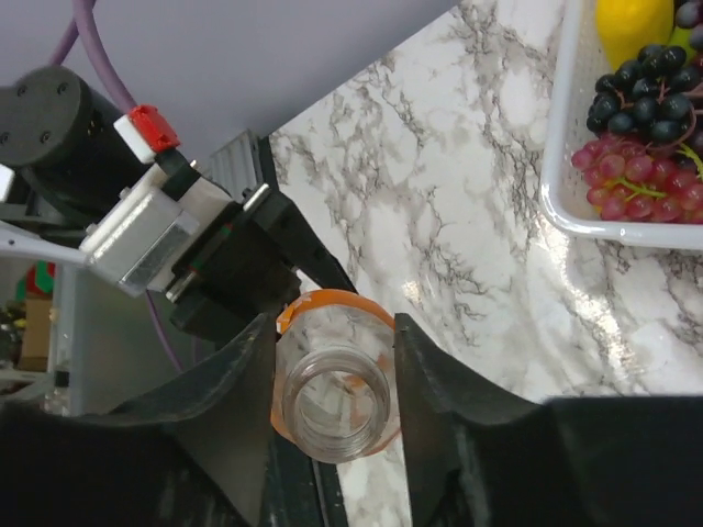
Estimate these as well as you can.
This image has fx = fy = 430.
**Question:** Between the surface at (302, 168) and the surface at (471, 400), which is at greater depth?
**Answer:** the surface at (302, 168)

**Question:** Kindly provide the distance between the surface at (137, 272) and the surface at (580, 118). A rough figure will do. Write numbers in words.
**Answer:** three hundred seventy-four millimetres

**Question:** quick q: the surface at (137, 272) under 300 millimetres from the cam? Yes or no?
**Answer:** yes

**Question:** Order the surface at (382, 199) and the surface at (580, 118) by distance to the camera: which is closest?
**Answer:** the surface at (580, 118)

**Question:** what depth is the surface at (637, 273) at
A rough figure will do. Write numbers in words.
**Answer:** three hundred ninety millimetres

